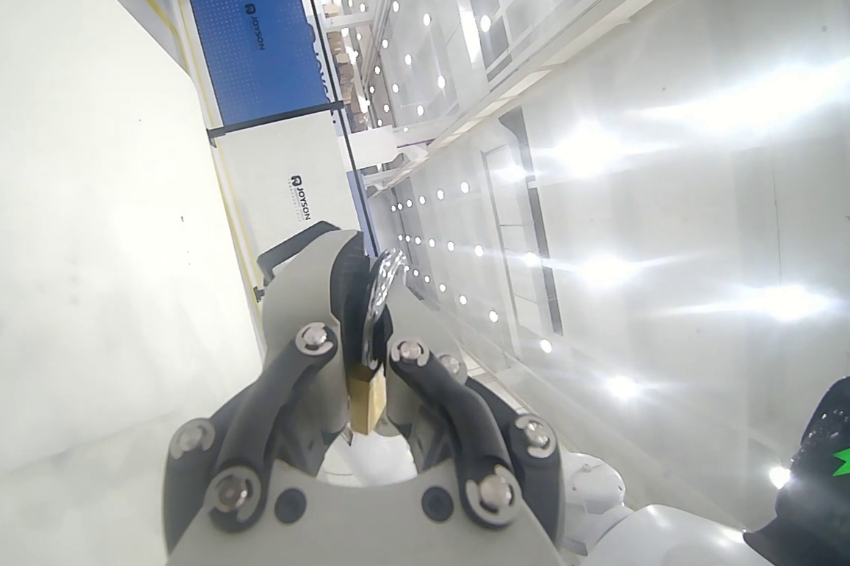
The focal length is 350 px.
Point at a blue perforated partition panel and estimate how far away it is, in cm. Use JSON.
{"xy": [250, 39], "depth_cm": 283.3}
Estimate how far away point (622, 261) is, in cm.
392.5
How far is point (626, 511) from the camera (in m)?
0.486
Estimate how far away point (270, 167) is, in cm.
295.5
